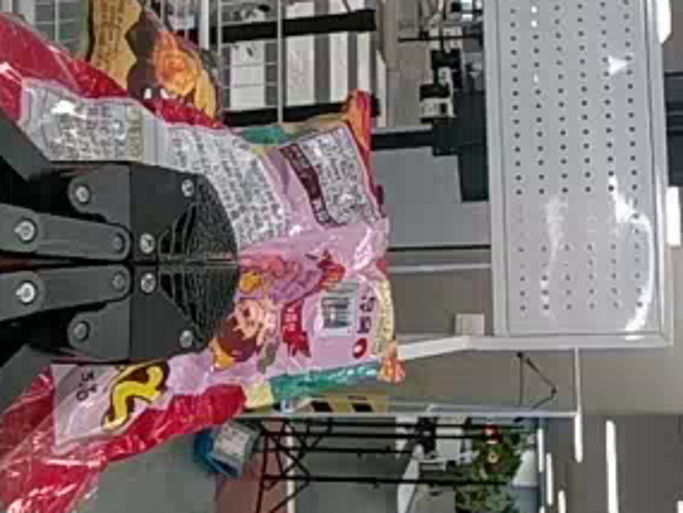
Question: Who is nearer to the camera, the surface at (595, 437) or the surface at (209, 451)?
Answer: The surface at (209, 451).

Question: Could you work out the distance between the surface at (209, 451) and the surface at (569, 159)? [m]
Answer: 2.13m.

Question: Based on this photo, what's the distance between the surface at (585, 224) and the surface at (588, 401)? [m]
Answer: 1.78m.

